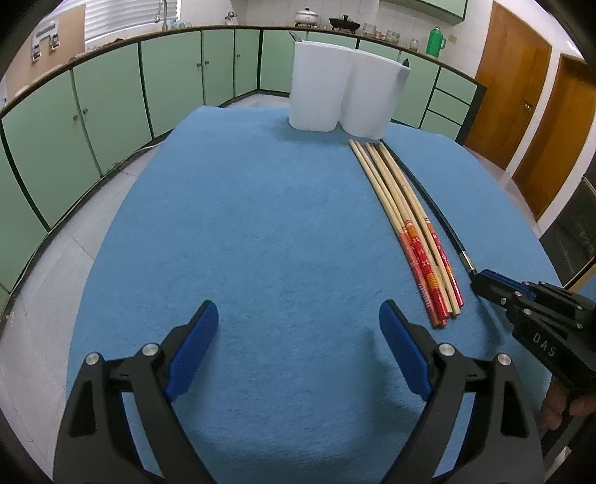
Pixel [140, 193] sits 18.1 cm from the camera.
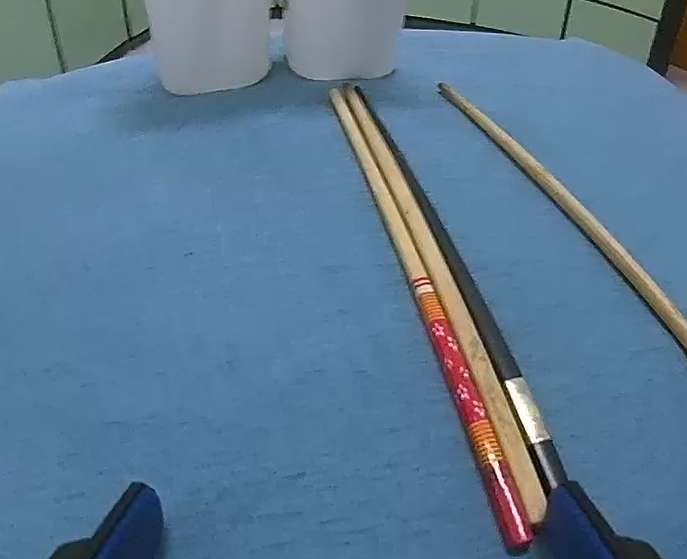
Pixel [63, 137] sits 25.3 cm from the camera.
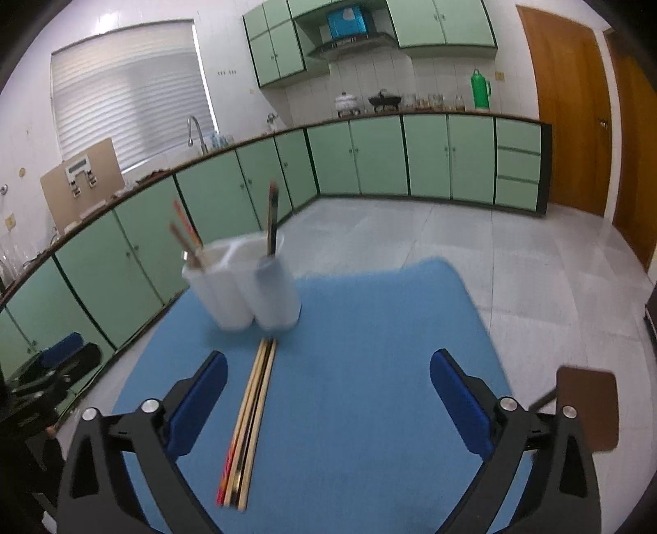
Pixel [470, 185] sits 163.2 cm from the camera.
